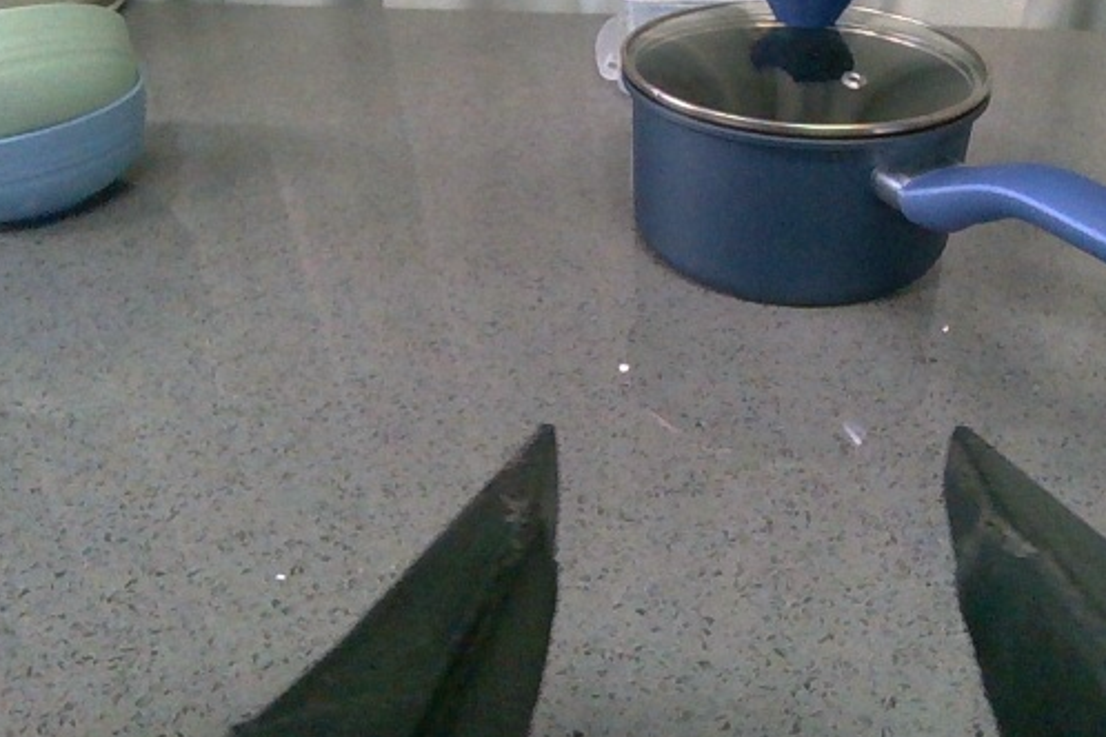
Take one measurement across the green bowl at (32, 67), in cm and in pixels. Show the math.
Actual size ≈ 5.5 cm
Opposite edges: (29, 7), (47, 126)
Apparent size = √((47 - 29)² + (126 - 7)²) = 120 px
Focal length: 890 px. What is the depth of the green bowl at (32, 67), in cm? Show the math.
Distance from the camera = focal length × actual size / apparent size = 890 × 5.5 / 120 = 40.8 cm
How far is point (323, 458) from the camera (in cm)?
31.0
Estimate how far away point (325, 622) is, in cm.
25.4
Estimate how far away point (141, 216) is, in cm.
45.7
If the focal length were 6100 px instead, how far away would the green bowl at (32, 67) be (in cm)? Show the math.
Distance from the camera = focal length × actual size / apparent size = 6100 × 5.5 / 120 = 279.6 cm
